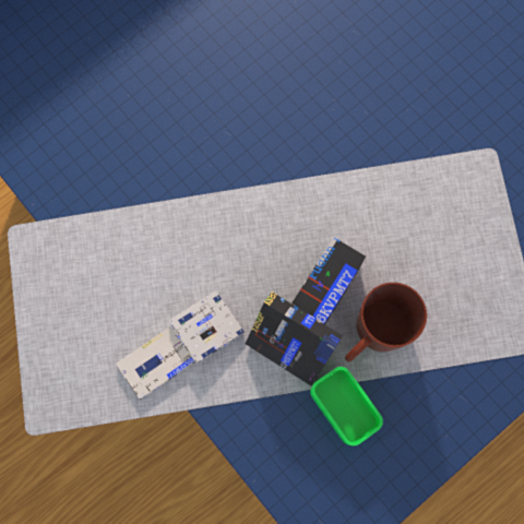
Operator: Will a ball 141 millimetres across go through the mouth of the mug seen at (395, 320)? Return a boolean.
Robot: False
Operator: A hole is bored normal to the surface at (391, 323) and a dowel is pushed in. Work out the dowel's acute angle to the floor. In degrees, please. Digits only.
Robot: 90
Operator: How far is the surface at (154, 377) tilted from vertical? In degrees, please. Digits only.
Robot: 90
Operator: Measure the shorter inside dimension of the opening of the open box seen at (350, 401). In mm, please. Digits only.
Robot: 45
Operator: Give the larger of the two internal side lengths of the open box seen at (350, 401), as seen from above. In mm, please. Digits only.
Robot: 80
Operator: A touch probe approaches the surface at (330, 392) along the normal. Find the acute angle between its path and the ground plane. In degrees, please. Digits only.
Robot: 90
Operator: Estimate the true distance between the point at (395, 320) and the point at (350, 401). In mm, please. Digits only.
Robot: 116
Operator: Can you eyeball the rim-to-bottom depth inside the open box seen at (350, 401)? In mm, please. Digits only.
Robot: 33
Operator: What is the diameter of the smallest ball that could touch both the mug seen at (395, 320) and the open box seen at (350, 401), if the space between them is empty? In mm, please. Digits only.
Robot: 8
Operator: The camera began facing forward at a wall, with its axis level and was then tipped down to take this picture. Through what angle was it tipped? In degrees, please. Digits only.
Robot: 77
